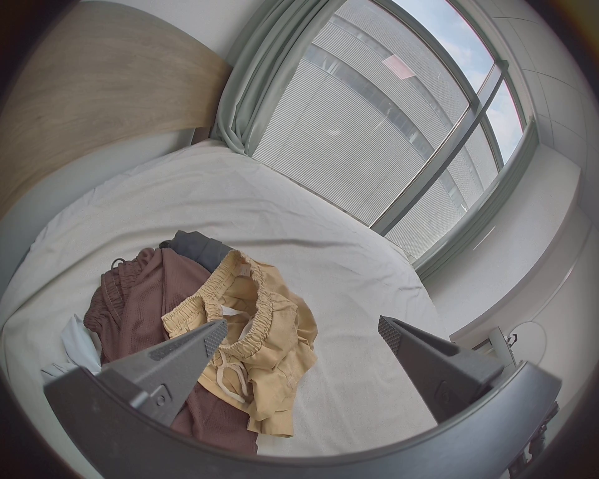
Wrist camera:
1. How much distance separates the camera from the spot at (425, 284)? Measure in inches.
about 68.3 in
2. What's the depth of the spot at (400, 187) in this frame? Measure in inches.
about 50.6 in
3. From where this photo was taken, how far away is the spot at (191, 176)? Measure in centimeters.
about 50.5 cm
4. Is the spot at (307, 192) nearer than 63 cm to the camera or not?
no
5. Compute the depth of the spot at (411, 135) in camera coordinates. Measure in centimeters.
about 100.2 cm
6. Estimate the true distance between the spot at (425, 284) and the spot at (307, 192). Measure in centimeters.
about 194.1 cm
